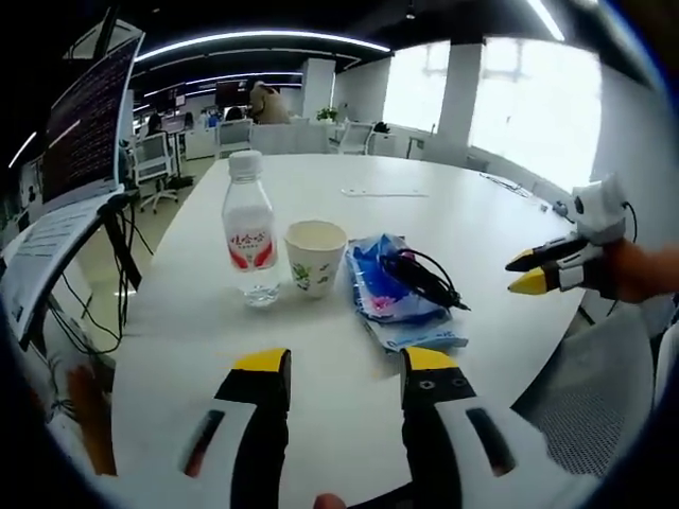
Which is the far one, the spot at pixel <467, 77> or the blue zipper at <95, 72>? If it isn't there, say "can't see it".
can't see it

So is the spot at pixel <259, 121> further from the camera than 97 centimetres, would you say? Write 1 for yes and 0 for no.
1

Do you think the spot at pixel <243, 97> or the spot at pixel <349, 255> is closer to the camera?
spot at pixel <349, 255>

Does this frame include the tabletop? Write 1 for yes and 0 for no.
1

